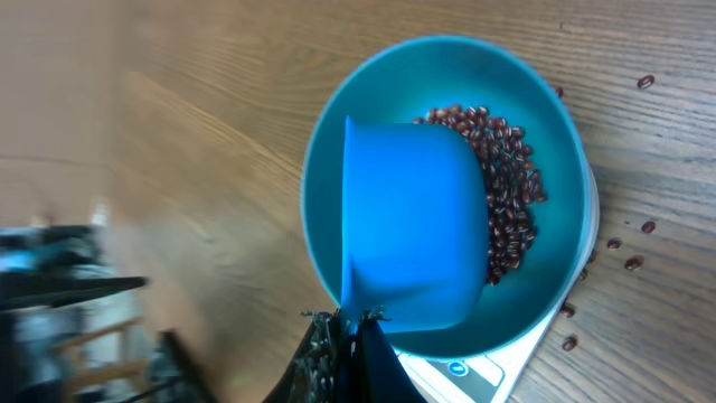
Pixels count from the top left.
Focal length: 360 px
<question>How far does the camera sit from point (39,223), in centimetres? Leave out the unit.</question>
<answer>78.0</answer>
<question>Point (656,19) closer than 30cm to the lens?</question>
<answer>Yes.</answer>
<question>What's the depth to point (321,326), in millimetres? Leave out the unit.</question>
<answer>80</answer>
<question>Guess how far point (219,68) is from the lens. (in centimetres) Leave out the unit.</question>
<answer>50.8</answer>
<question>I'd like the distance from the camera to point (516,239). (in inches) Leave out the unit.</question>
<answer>8.5</answer>
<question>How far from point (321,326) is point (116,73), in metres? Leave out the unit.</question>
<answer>0.897</answer>
